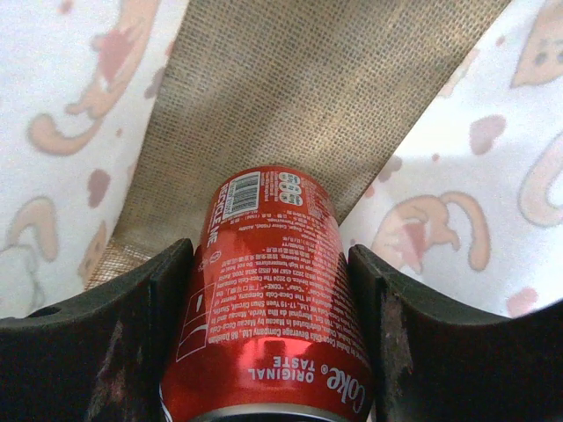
the surface at (x=98, y=180) camera depth: 13.4 cm
the surface at (x=189, y=204) camera depth: 19.0 cm
the surface at (x=296, y=221) camera depth: 12.3 cm
the surface at (x=290, y=79) camera depth: 15.4 cm
the surface at (x=504, y=337) camera depth: 4.6 cm
the surface at (x=296, y=192) camera depth: 13.8 cm
depth to the surface at (x=97, y=100): 10.8 cm
estimated 3D distance, the surface at (x=504, y=337) to the surface at (x=296, y=221): 8.3 cm
